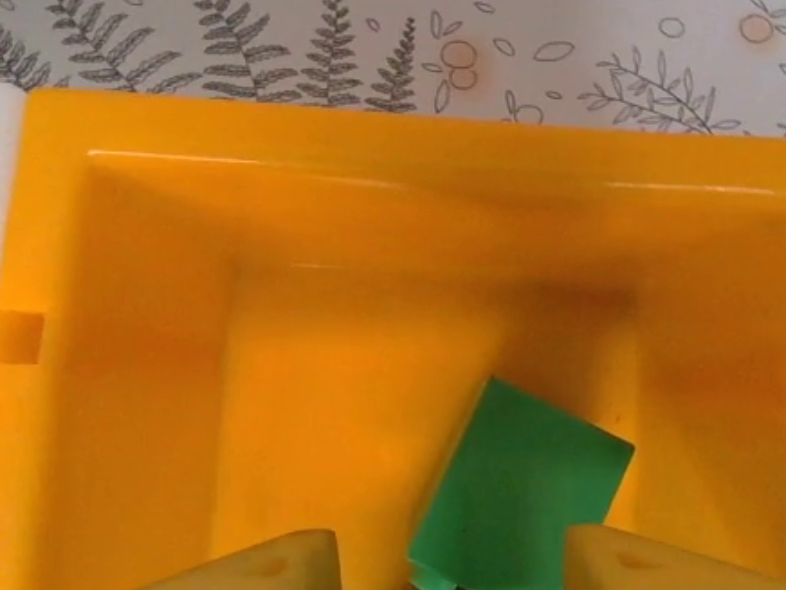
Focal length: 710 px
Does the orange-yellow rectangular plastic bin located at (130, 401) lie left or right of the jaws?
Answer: Left
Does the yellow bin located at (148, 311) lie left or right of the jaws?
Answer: Left
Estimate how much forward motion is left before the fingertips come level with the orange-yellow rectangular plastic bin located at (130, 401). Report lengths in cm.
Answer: Around 2.7 cm
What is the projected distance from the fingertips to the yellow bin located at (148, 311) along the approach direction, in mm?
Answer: Around 37 mm
